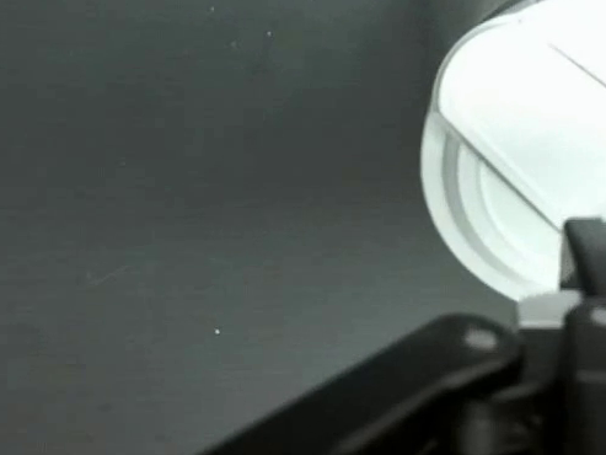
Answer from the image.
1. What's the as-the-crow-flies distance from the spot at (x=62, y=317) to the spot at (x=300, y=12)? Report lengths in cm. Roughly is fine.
Around 24 centimetres.
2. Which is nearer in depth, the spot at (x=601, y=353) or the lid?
The spot at (x=601, y=353).
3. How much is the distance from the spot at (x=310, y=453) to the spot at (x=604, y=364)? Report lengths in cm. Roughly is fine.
About 4 centimetres.
